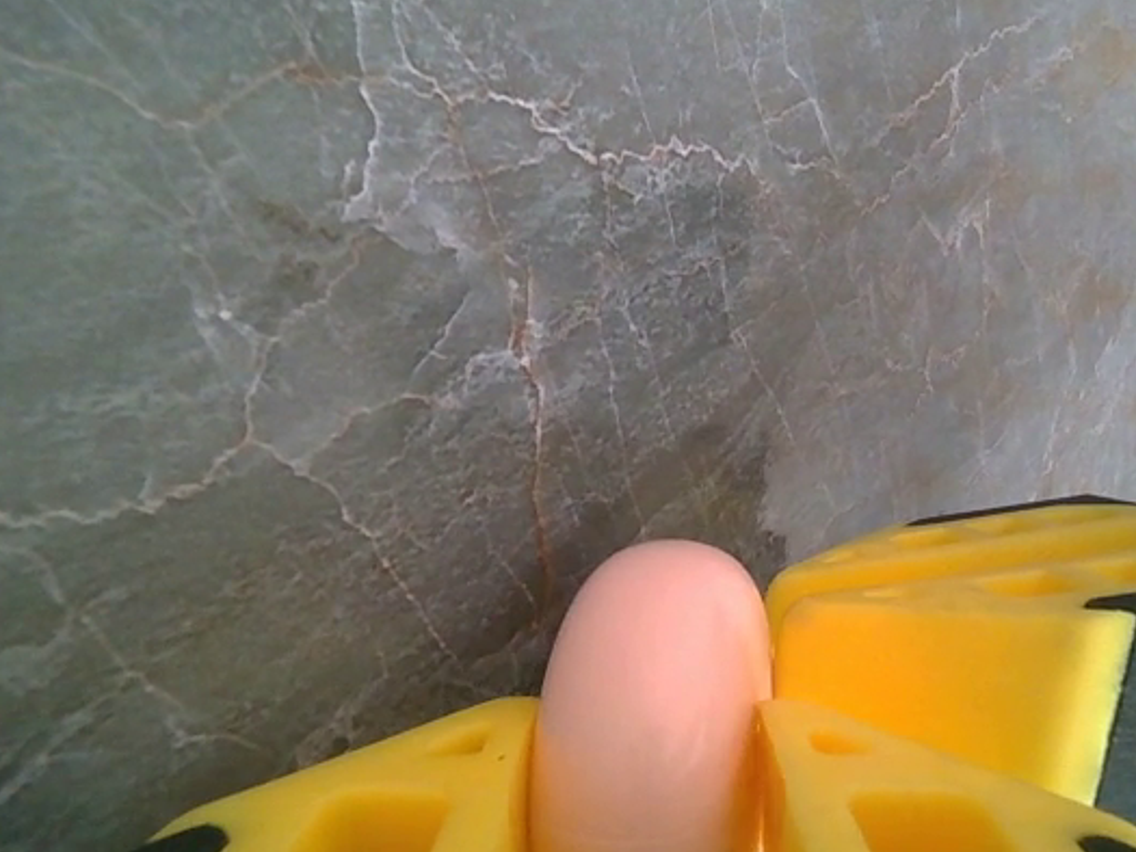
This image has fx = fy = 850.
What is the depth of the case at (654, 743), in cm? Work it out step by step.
Real size ≈ 2.1 cm
Endpoints: (538, 730), (751, 754)
Size in the image = √((751 - 538)² + (754 - 730)²) = 214 px
Depth = focal length · real size / size in the image = 850 · 2.1 / 214 = 8.3 cm
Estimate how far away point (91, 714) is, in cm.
6.9
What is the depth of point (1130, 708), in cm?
8.3
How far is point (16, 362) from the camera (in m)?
0.062
